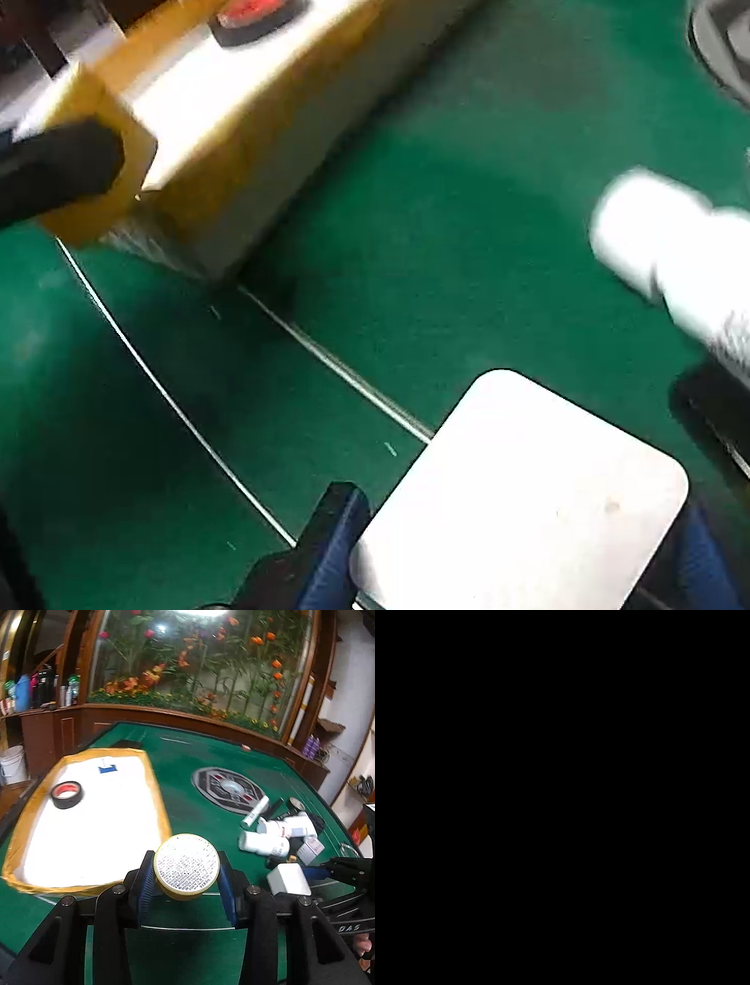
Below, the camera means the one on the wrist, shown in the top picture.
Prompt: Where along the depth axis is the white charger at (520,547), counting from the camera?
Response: Somewhere near 97 mm.

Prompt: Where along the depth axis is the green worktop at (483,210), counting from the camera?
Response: Somewhere near 208 mm.

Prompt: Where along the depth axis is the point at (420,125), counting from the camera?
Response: Somewhere near 248 mm.

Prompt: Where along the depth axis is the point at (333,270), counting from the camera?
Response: Somewhere near 213 mm.

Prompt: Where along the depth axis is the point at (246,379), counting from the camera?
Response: Somewhere near 199 mm.

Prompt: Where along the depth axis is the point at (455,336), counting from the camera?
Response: Somewhere near 181 mm.

